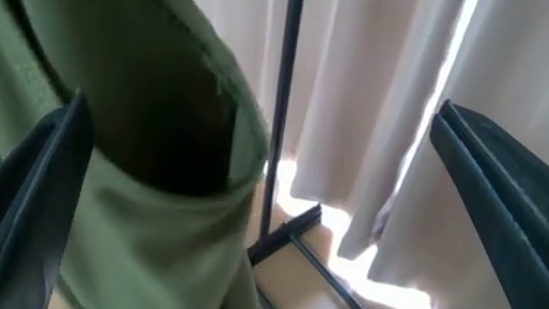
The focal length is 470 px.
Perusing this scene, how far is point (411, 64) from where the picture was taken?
760 mm

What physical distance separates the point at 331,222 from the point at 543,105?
0.632 metres

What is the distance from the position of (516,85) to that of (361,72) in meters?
0.273

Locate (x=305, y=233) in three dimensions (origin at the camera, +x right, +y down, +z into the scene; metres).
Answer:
(0.072, 0.194, 1.169)

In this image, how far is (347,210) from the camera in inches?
44.63

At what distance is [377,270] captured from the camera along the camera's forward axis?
1096 millimetres

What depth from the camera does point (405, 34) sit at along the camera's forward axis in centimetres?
74.1

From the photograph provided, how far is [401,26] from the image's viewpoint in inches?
28.79

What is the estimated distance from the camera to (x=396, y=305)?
105.3cm

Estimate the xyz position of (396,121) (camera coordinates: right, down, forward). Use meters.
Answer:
(0.217, -0.059, 0.867)

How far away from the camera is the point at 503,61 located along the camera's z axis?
625mm

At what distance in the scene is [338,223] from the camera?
116.0 centimetres

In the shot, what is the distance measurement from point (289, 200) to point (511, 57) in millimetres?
713

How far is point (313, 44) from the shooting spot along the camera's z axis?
36.90 inches

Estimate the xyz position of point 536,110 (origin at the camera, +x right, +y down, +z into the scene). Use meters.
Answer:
(0.332, -0.057, 0.627)
